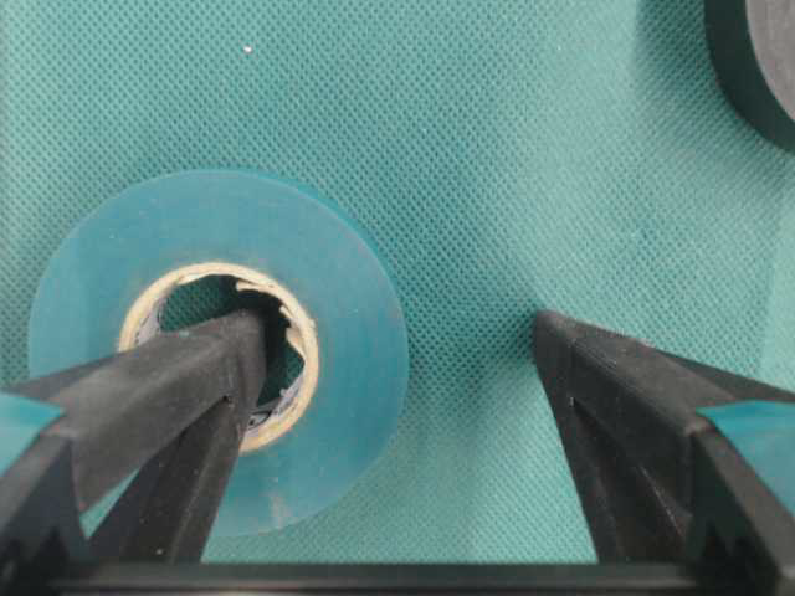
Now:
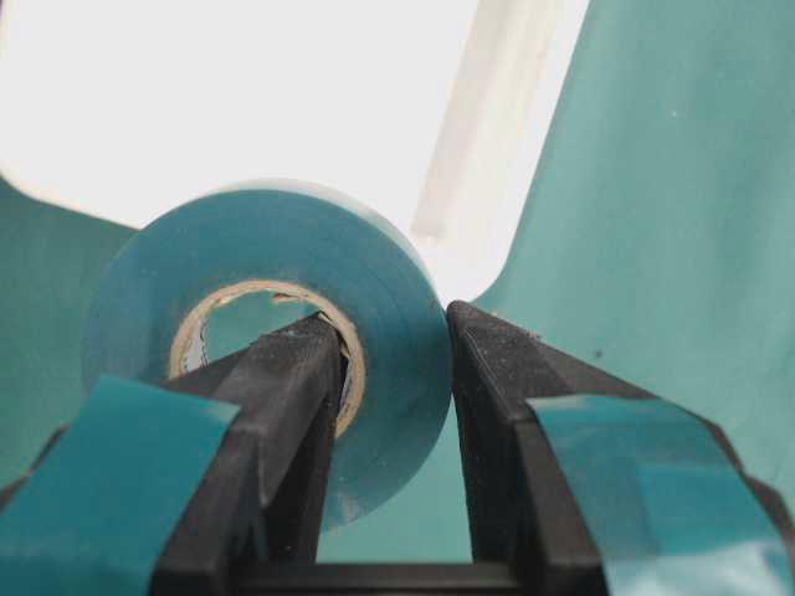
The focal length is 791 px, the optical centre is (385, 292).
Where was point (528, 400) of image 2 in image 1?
on the gripper
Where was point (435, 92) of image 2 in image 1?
out of view
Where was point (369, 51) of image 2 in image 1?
out of view
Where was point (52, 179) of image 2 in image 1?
out of view
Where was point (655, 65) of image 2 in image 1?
out of view
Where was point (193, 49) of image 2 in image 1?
out of view
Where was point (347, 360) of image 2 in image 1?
moved
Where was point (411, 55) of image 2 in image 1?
out of view
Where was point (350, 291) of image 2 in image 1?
moved
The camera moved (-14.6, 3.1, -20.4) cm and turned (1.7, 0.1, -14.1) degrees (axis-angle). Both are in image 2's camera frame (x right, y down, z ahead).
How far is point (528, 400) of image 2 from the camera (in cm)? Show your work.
Match in image 1: it moves with the camera, so can't triangulate
Depth ≈ 10.4 cm
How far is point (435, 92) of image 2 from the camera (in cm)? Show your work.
Match in image 1: out of view, so can't triangulate
Depth ≈ 35.2 cm
